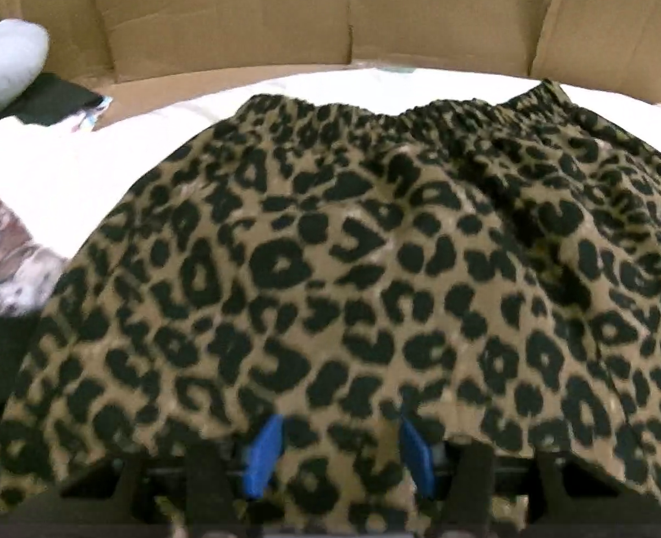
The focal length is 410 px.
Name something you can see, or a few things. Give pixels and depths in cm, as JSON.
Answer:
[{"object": "white sheet", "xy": [40, 168], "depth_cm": 28.1}, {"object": "leopard-print skirt", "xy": [371, 268], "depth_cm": 18.6}]

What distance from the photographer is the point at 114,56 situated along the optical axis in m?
0.44

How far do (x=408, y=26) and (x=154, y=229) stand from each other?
312mm

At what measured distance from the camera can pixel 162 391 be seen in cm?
15.5

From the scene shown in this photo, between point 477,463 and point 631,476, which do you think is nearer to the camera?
point 477,463

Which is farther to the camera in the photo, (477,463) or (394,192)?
(394,192)

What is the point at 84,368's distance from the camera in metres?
0.15

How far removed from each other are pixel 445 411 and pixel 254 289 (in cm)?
10.0

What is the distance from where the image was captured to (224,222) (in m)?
0.21

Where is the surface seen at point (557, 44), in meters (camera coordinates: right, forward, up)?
(0.233, 0.341, 0.249)

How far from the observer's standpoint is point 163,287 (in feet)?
0.64

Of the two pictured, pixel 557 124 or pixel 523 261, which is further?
pixel 557 124

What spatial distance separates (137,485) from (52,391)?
10.4cm

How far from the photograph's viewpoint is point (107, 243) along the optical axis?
18.8 centimetres

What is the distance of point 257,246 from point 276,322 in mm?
41

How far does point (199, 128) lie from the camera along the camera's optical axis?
0.956ft

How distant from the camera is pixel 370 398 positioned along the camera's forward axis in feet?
0.51

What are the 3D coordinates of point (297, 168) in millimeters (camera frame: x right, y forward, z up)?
(-19, 235, 59)
